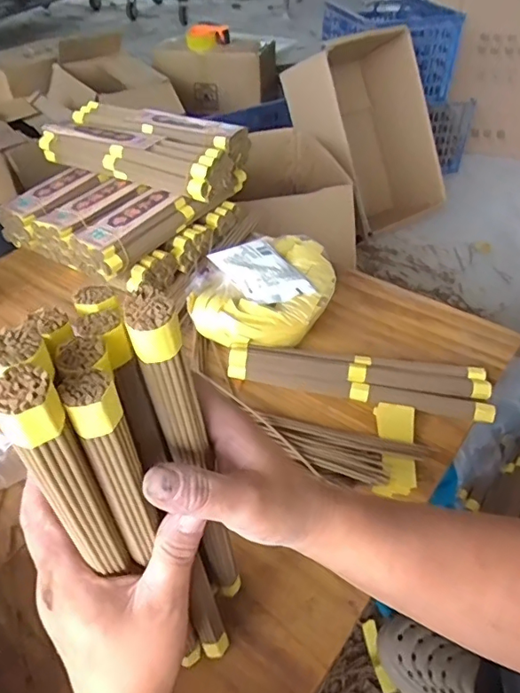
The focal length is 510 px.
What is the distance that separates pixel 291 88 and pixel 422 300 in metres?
0.952

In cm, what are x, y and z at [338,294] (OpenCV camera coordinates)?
(11.7, -7.8, 76.7)

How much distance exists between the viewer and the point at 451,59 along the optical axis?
172.6 centimetres

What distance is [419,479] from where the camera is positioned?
1.764 ft

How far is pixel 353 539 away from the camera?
0.321 metres

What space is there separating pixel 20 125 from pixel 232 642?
153.8 cm

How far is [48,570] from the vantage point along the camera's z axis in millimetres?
278

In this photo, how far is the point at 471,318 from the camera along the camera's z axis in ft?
2.315

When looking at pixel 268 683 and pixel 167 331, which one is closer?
pixel 167 331

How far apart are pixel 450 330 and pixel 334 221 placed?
479mm

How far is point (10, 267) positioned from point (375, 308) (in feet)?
1.975

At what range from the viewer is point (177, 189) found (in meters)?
0.759

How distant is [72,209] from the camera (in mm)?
745

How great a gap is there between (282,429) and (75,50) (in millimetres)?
1805

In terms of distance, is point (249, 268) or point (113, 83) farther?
point (113, 83)

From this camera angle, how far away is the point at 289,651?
428 millimetres

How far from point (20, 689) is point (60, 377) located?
1.108 feet

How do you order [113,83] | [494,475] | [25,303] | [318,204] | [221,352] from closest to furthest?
1. [221,352]
2. [25,303]
3. [494,475]
4. [318,204]
5. [113,83]

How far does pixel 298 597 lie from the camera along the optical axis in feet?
1.502

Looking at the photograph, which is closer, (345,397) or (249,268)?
(345,397)

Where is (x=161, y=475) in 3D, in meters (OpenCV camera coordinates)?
(-0.049, 0.064, 0.257)

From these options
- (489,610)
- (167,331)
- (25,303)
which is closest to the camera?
(167,331)

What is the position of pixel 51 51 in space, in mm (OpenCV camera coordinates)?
(-793, -1122, 1925)
